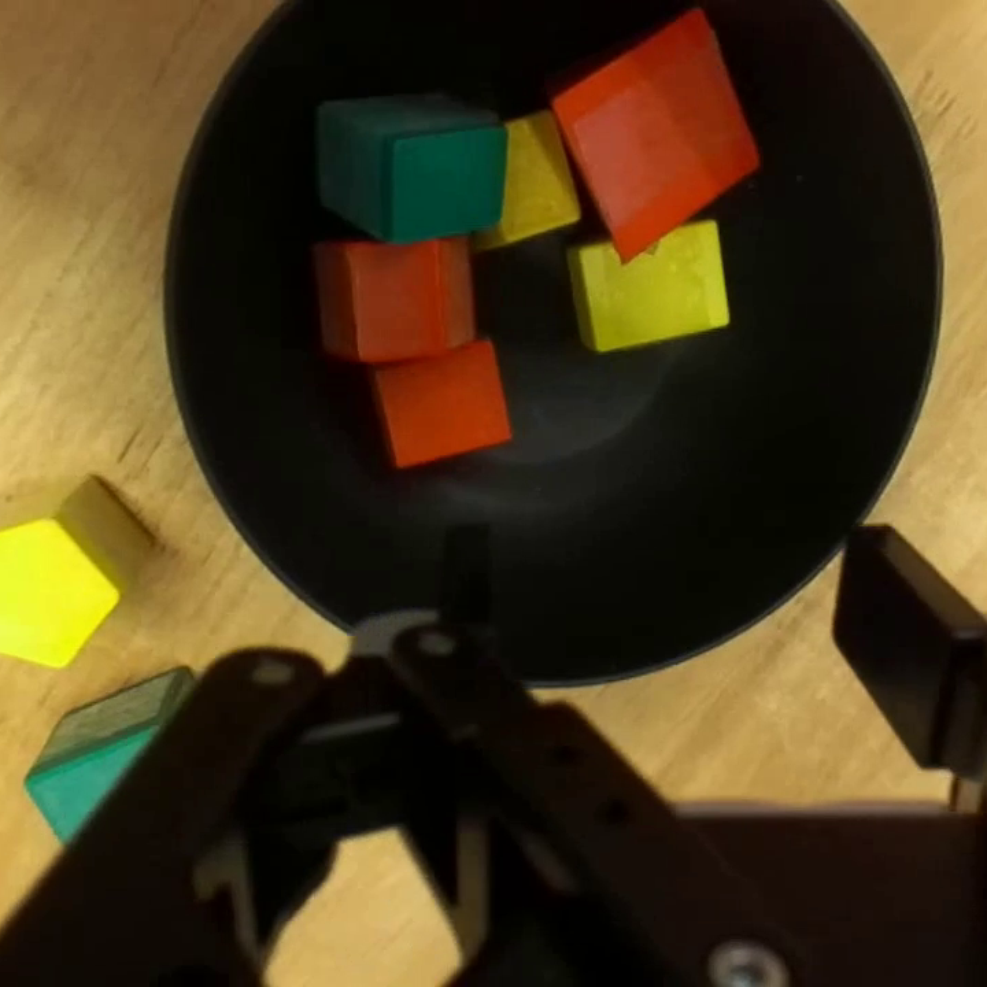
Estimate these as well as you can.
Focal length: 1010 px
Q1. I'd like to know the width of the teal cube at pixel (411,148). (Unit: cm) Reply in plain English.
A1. The true width of the teal cube at pixel (411,148) is 4 cm.

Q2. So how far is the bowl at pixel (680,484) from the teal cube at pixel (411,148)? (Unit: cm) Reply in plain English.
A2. The distance from the bowl at pixel (680,484) to the teal cube at pixel (411,148) is 11 cm.

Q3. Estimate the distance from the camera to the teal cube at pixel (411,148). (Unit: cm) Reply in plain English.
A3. The range from the camera to the teal cube at pixel (411,148) is 22 cm.

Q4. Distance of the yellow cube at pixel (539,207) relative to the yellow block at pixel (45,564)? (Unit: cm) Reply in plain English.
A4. The estimated distance from the yellow cube at pixel (539,207) to the yellow block at pixel (45,564) is 15 cm.

